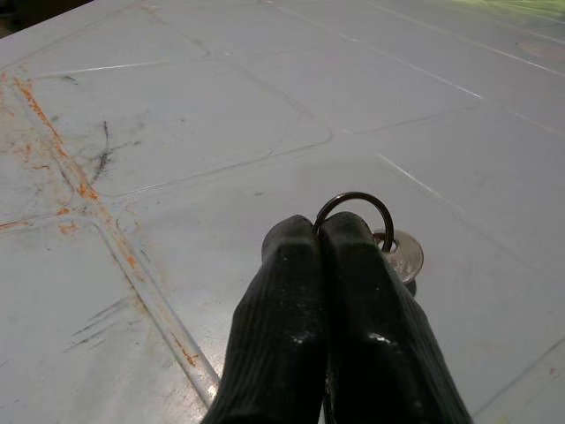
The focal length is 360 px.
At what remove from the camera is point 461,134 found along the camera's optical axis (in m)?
0.195

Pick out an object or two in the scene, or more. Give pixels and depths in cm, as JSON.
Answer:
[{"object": "single silvery key", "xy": [403, 256], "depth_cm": 11.9}]

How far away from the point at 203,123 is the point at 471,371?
154 millimetres

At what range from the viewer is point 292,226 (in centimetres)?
9.1

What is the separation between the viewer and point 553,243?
0.139 metres

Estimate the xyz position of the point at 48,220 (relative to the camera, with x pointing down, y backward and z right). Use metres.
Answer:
(0.005, -0.130, -0.086)

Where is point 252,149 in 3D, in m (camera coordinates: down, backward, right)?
(-0.027, -0.169, -0.015)

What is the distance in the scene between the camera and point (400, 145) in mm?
182

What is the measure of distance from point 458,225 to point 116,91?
0.614 ft

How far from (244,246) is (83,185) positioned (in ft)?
0.240

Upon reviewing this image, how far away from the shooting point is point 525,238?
140 mm

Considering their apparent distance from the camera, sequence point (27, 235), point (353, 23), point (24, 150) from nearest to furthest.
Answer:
point (27, 235) → point (24, 150) → point (353, 23)

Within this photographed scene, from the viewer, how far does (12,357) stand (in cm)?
9.5

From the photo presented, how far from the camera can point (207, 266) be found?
11.9 centimetres

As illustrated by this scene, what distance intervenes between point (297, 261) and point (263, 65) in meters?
0.200

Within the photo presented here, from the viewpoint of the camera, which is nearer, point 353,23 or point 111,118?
point 111,118

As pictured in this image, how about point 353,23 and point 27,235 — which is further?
point 353,23

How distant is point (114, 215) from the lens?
0.133 m
